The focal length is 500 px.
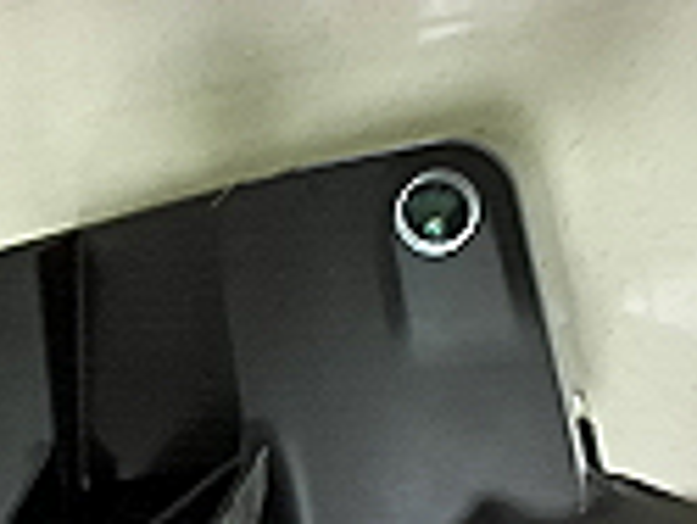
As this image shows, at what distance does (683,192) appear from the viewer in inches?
21.13

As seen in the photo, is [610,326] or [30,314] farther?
[610,326]

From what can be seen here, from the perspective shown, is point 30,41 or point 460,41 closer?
point 460,41

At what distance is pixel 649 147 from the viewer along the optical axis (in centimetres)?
54.5

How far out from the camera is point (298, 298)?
0.371 meters

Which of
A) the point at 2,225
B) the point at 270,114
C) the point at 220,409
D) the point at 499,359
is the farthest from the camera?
the point at 2,225

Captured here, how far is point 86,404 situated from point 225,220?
0.236 metres

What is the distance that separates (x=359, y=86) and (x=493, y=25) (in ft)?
0.569

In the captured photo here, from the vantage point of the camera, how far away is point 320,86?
0.659 m

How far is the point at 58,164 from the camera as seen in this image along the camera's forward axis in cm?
78.8

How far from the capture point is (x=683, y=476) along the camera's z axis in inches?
21.78

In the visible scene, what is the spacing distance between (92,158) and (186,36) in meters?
0.237

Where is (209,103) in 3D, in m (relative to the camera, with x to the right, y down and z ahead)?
(-0.195, -0.223, 0.707)

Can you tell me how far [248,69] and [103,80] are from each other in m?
0.239

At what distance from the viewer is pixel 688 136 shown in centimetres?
53.4

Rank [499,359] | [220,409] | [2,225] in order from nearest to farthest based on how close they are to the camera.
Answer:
[499,359], [220,409], [2,225]

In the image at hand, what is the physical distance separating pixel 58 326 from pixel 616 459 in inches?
23.77

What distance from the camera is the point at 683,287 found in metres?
0.540

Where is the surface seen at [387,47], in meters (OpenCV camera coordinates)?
(0.049, -0.269, 0.631)

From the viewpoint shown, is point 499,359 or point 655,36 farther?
point 655,36

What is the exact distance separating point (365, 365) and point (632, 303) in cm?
36.4

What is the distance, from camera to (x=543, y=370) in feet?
1.047

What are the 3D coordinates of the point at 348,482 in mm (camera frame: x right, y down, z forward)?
(0, 154, 352)
